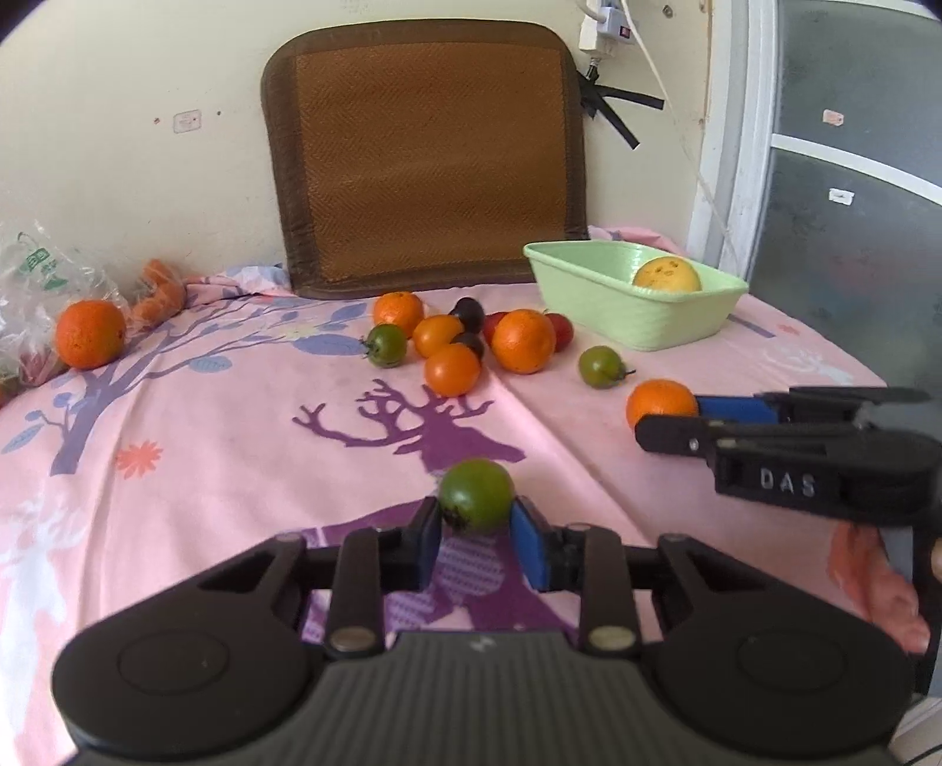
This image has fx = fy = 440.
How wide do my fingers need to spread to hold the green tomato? 1.1 in
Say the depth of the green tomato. 5.8 in
